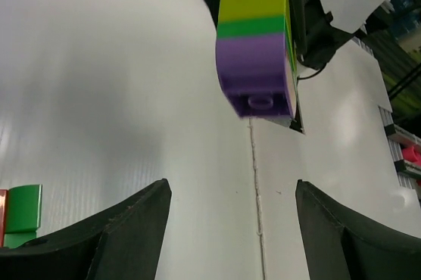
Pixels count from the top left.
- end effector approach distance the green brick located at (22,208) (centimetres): 2.5
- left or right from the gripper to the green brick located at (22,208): left
